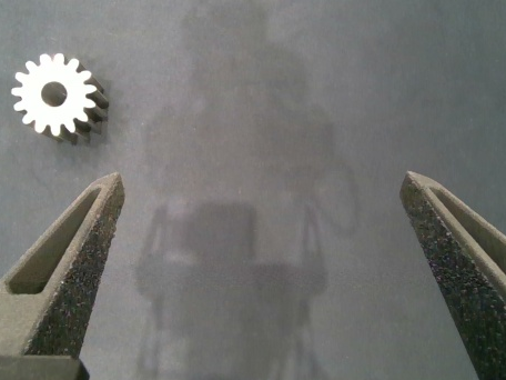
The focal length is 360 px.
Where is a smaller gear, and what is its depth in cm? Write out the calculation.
Position in the image: (62, 105)
Opposite edges: (46, 133), (75, 59)
Size in the image = √((75 - 46)² + (133 - 59)²) = 79 px
Actual size ≈ 5.0 cm
Distance from the camera = focal length × actual size / size in the image = 360 × 5.0 / 79 = 22.8 cm
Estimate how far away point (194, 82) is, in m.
0.257
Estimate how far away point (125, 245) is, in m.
0.250
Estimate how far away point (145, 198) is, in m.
0.252
